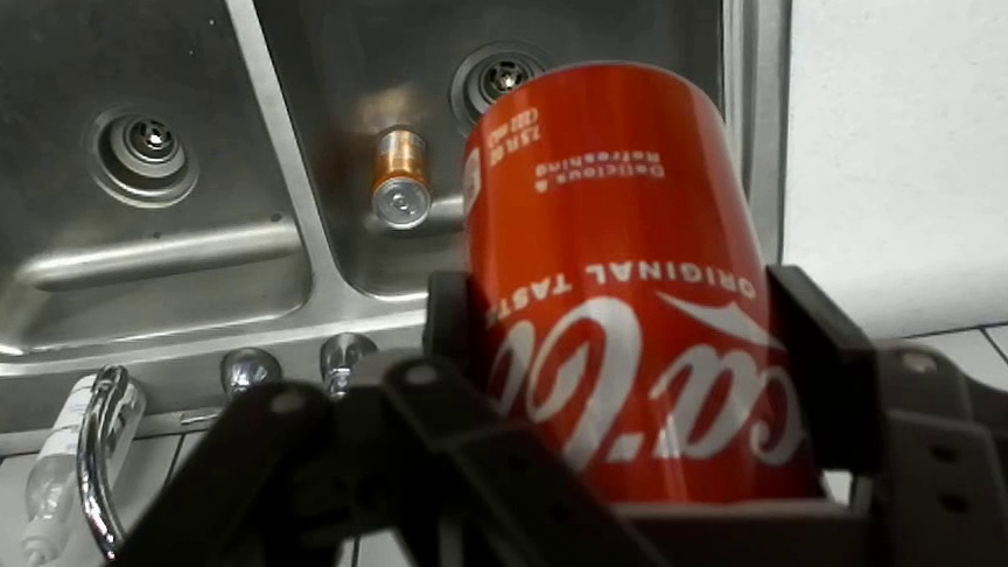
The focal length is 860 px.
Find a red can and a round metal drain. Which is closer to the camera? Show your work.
Red can: pixel (630, 349), depth ≈ 12.9 cm
Round metal drain: pixel (142, 168), depth ≈ 89.3 cm
Depths: 12.9 < 89.3
Closer: red can
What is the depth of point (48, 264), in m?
0.929
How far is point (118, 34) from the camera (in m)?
0.800
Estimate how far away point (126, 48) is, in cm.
80.8
